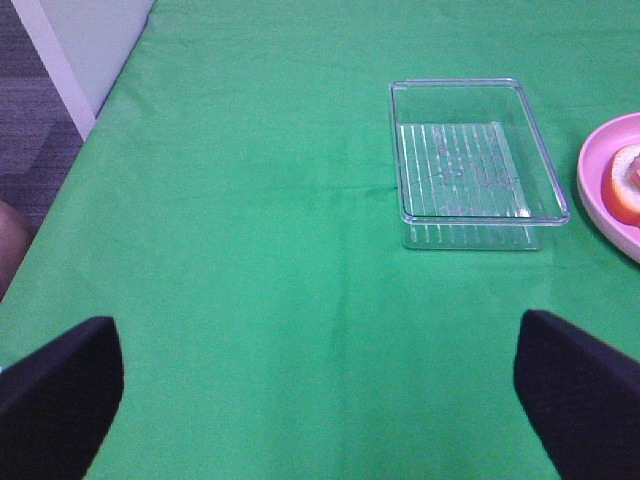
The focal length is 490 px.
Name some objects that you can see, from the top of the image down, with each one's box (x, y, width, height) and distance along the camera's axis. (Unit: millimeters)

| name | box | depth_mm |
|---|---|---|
| pink plate | [577, 112, 63, 151] | 485 |
| red and cream toy food | [602, 144, 38, 83] | 458 |

